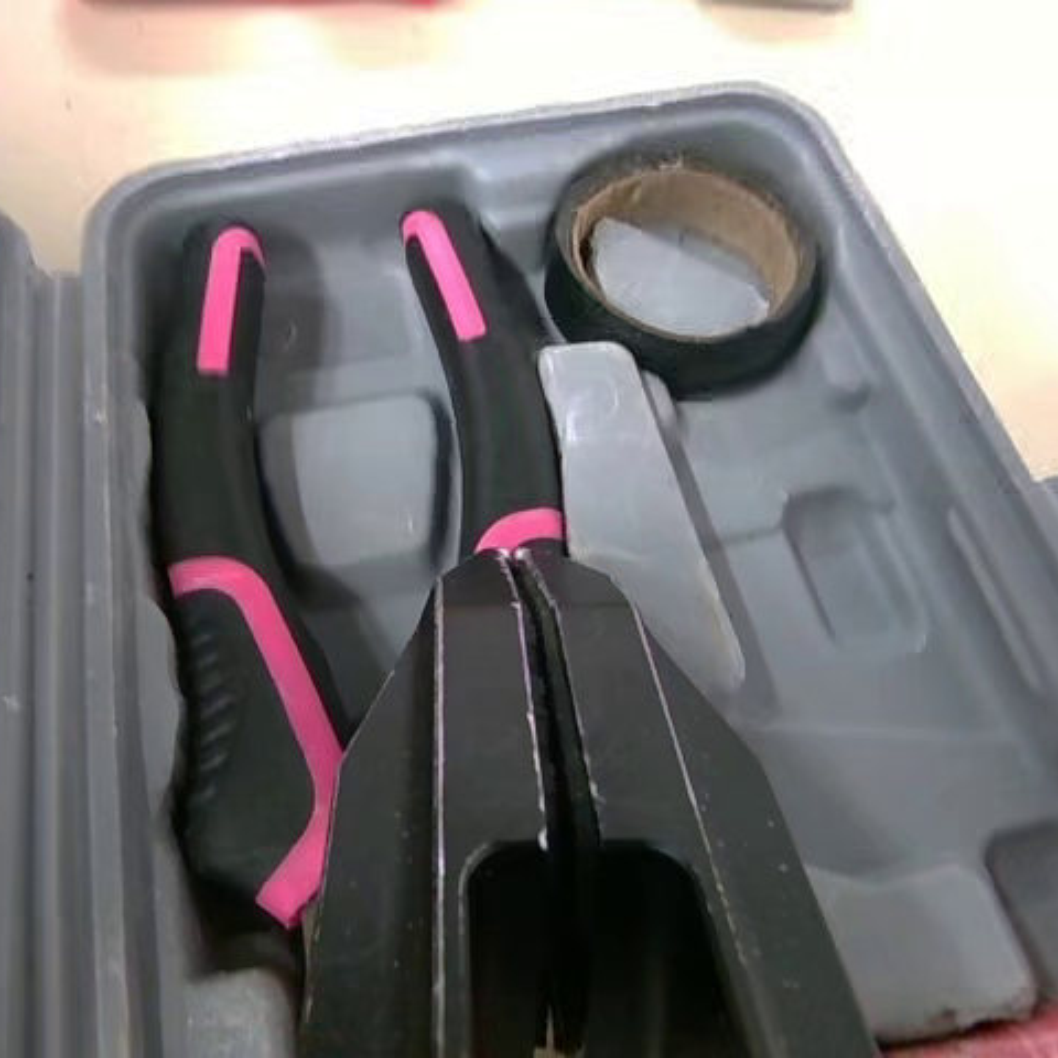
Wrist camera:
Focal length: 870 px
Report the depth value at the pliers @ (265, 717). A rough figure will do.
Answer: Roughly 0.09 metres
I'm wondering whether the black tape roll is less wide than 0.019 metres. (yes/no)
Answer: No
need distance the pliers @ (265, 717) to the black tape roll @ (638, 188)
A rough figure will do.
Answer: Roughly 0.10 metres
